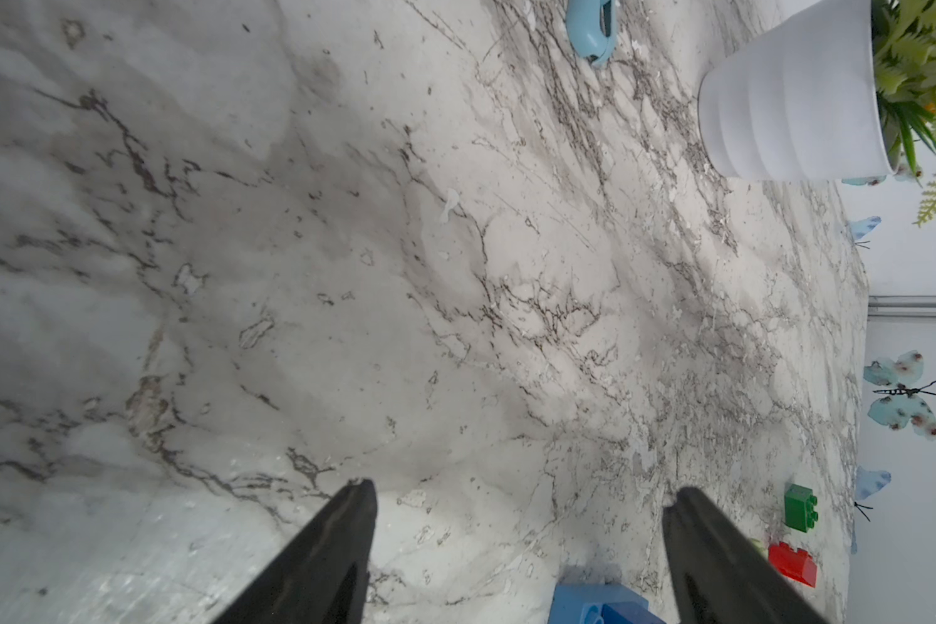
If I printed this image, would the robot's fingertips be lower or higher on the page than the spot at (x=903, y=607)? Higher.
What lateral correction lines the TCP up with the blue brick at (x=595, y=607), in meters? 0.039 m to the right.
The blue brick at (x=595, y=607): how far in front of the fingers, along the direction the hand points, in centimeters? 5.2 cm.
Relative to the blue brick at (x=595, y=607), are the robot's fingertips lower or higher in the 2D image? Higher.
